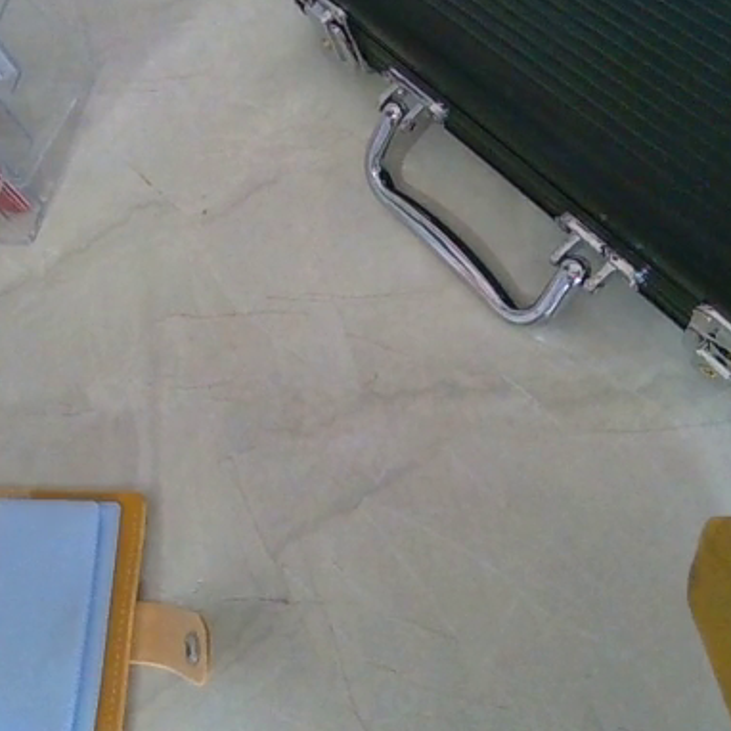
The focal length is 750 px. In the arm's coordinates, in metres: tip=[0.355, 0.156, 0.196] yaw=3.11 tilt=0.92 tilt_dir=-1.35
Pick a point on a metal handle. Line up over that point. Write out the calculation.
Metal handle: at (465, 232)
Going straight down, the gripper lands at: (480, 597)
Gap right in the picture ≈ 0.008 m
Gap up in the picture ≈ 0.133 m
Picture right, in the arm's axes = (cos(yaw), sin(yaw)) = (cos(3.11), sin(3.11)) = (-1.000, 0.032)
Picture up, in the arm's axes = (-sin(yaw), cos(yaw)) = (-0.032, -1.000)
Move = gap right * picture right + gap up * picture up = 0.008 * (-1.000, 0.032) + 0.133 * (-0.032, -1.000) = (-0.012, -0.133) m
New position = tip + move = (0.355, 0.156) + (-0.012, -0.133) = (0.343, 0.023) m
Distance to move = sqrt((-0.012)^2 + (-0.133)^2) = 0.134 m
Lined up already (within 0.02 m)? 0.134 >= 0.02, so no
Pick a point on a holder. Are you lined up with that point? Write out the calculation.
Holder: at (16, 615)
Going straight down, the gripper lands at: (480, 597)
Gap right in the picture ≈ -0.182 m
Gap up in the picture ≈ -0.006 m
Picture right, in the arm's axes = (cos(yaw), sin(yaw)) = (cos(3.11), sin(3.11)) = (-1.000, 0.032)
Picture up, in the arm's axes = (-sin(yaw), cos(yaw)) = (-0.032, -1.000)
Move = gap right * picture right + gap up * picture up = -0.182 * (-1.000, 0.032) + (-0.006) * (-0.032, -1.000) = (0.182, 0.000) m
New position = tip + move = (0.355, 0.156) + (0.182, 0.000) = (0.537, 0.156) m
Distance to move = sqrt(0.182^2 + 0.000^2) = 0.182 m
Lined up (within 0.02 m)? 0.182 >= 0.02, so no
